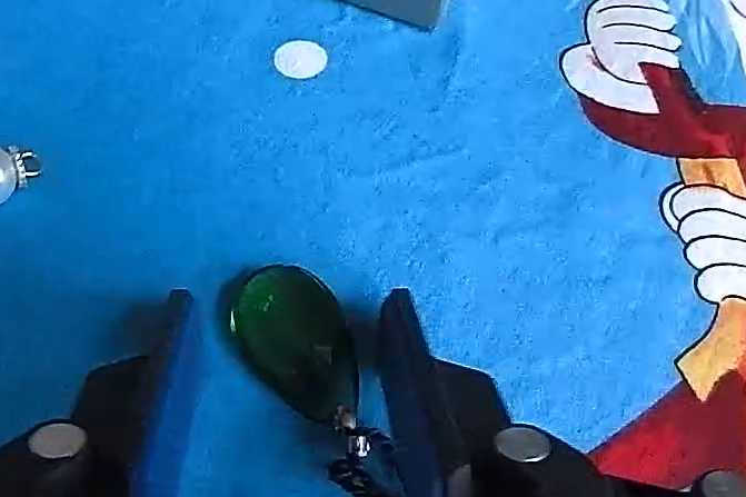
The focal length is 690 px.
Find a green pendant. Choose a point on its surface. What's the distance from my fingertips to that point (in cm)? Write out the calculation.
Where the fingertips would meet: at (292, 336), depth ≈ 12.9 cm
Green pendant: at (292, 334), depth ≈ 12.4 cm
Forward = object depth - fingertip depth = 12.4 - 12.9 = -0.5 cm
Right of the fingertips ≈ 0.0 cm
Down from the fingertips ≈ -0.2 cm
Straight-line distance = √(forward² + right² + down²) = √((-0.5)² + 0.0² + (-0.2)²) = 0.5 cm
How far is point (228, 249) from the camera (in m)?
0.14
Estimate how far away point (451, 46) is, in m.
0.17
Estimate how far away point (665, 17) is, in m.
0.18
